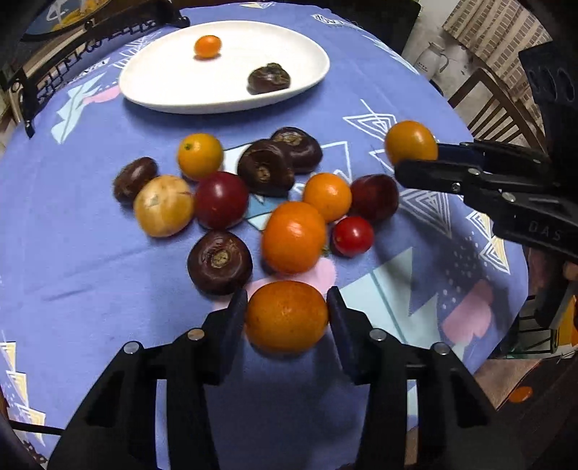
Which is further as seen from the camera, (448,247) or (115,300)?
(448,247)

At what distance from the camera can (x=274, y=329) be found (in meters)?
0.098

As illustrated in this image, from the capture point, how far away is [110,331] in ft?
0.370

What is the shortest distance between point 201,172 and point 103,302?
0.124m

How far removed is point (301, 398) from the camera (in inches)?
4.77

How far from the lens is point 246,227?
156 millimetres

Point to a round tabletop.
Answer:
(90, 253)

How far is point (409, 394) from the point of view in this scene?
5.02 inches

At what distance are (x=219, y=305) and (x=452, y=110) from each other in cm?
48.4

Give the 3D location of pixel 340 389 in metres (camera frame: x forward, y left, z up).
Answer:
(0.126, -0.039, -0.106)

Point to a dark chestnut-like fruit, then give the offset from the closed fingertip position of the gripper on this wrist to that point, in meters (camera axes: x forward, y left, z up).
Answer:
(269,78), offset (0.042, 0.015, 0.186)

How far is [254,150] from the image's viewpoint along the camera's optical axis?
0.142 metres

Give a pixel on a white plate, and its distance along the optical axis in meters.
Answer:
(173, 87), 0.184 meters

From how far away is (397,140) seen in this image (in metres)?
0.109

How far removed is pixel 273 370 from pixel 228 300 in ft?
0.182

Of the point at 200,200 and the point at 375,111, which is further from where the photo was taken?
the point at 375,111

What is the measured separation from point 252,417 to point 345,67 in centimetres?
41.8

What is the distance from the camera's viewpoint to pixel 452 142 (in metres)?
0.244

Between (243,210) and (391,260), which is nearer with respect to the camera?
(243,210)

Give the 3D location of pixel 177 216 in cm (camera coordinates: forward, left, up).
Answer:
(12.7, 6.7, 1.4)

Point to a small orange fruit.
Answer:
(207, 46)
